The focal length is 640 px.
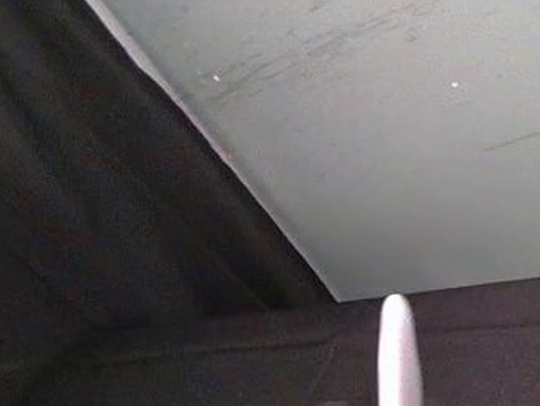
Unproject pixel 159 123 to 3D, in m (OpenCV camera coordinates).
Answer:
(-0.162, -0.118, 0.966)

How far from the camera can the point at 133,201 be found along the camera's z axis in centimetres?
100.1

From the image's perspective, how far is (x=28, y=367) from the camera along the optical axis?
964 mm

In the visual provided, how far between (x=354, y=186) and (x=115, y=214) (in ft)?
1.201

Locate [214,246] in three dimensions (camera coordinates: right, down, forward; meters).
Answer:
(-0.087, 0.069, 1.035)

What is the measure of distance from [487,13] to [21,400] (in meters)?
0.791

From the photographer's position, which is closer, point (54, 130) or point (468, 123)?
point (468, 123)

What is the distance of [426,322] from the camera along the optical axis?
0.452 m

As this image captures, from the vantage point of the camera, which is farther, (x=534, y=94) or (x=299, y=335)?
(x=534, y=94)

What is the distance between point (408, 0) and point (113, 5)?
0.460 m

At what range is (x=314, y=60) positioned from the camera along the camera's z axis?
806 mm

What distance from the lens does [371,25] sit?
28.61 inches

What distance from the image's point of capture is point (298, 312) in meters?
0.589

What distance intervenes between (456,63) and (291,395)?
415 millimetres

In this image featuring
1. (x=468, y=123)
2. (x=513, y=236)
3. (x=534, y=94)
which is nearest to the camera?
(x=534, y=94)

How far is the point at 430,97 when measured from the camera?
747 mm

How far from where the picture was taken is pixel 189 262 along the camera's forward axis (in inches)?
40.91

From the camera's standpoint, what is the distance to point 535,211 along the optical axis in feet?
2.533

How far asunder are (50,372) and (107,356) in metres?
0.152

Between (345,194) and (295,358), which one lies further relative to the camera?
(345,194)

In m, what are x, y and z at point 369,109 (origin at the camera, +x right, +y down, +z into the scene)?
(0.129, -0.121, 0.809)

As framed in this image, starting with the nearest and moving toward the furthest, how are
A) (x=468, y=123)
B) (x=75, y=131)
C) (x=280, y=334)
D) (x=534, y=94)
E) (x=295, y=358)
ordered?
1. (x=295, y=358)
2. (x=280, y=334)
3. (x=534, y=94)
4. (x=468, y=123)
5. (x=75, y=131)

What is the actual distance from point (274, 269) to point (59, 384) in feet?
1.160
